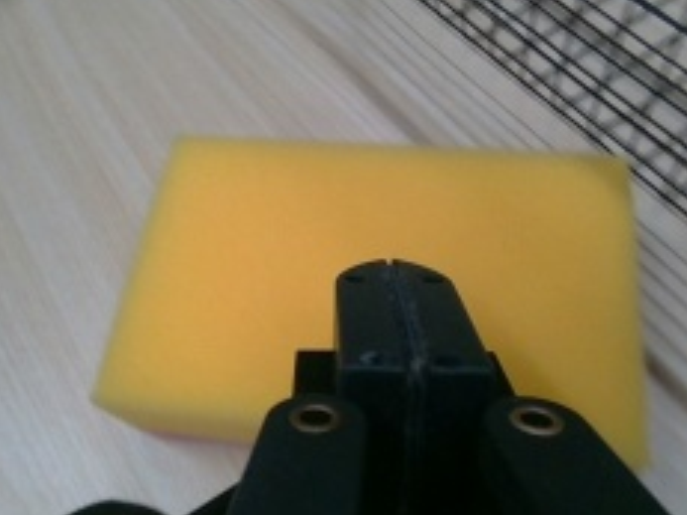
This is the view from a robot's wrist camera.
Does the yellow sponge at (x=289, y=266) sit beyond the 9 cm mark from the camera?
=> yes
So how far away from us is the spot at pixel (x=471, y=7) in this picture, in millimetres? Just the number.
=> 214
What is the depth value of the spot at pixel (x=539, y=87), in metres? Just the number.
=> 0.194
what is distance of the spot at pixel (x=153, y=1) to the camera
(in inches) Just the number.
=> 9.4
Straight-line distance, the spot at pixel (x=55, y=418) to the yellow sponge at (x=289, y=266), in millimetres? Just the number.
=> 77
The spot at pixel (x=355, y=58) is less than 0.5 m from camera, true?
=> yes
